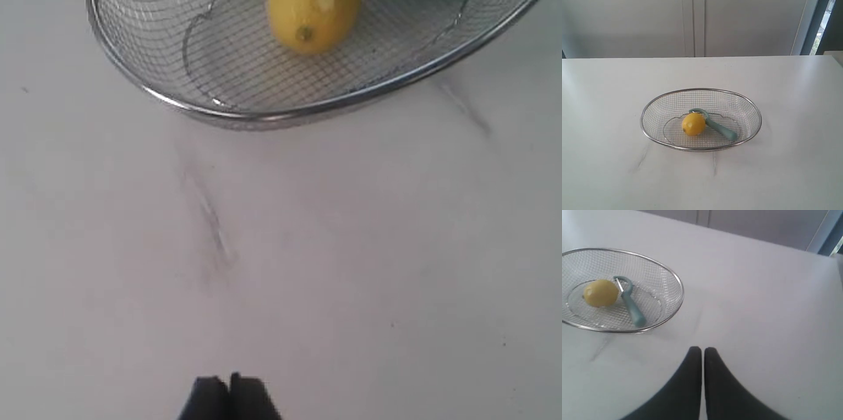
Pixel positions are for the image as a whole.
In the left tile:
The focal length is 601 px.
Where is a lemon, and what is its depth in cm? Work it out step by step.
Location: (313, 20)
Opposite edges: (269, 24), (353, 24)
Apparent size = 353 − 269 = 84 px
True size ≈ 5.0 cm
Depth = focal length × true size ÷ apparent size = 601 × 5.0 ÷ 84 = 35.8 cm
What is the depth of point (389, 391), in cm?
31.0
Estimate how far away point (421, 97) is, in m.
0.39
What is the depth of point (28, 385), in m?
0.32
